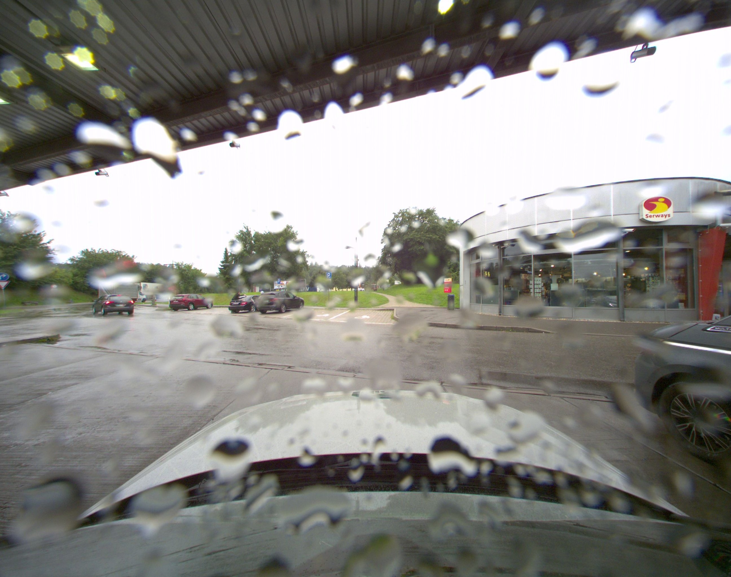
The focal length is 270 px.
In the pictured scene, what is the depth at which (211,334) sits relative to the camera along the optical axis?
9.90 metres

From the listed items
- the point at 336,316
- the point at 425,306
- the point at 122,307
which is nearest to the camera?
the point at 336,316

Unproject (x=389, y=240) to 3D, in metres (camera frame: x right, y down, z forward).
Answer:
(2.92, -7.30, 43.42)

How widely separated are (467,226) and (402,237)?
27.5 meters

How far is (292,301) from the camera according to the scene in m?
22.0

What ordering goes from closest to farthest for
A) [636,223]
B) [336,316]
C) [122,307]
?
1. [636,223]
2. [336,316]
3. [122,307]

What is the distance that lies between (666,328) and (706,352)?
41cm

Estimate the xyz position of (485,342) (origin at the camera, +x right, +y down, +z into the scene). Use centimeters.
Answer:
(322, 154, 767)

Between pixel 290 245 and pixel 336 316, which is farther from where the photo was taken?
pixel 290 245

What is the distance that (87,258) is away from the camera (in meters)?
55.7

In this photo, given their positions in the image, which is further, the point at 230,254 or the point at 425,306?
the point at 230,254

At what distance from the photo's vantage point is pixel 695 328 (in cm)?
248

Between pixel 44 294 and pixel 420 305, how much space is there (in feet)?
200

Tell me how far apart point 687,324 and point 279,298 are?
20.1 metres

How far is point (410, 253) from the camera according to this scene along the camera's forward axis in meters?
44.6

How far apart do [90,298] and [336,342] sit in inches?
2769

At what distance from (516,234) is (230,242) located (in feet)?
181

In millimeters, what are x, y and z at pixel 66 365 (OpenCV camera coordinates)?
(-6359, 1627, 5719)

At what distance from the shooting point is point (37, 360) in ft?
20.1

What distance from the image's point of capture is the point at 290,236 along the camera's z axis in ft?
170

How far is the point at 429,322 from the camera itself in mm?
11227

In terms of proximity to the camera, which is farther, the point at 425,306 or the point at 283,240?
the point at 283,240

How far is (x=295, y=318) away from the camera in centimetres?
1641
